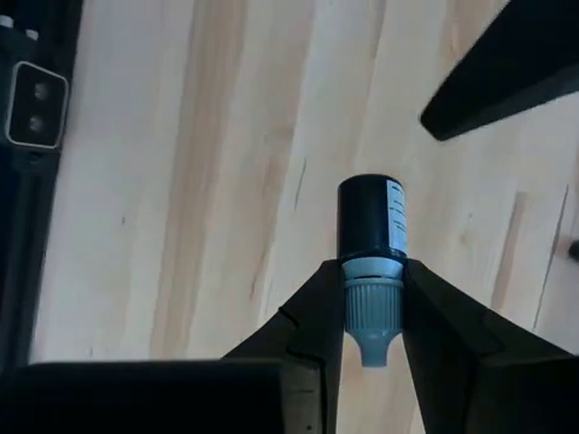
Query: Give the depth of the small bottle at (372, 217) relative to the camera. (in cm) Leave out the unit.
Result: 9.9
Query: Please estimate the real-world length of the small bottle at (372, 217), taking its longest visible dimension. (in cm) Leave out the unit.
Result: 4.7
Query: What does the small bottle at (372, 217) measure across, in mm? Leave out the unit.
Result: 14
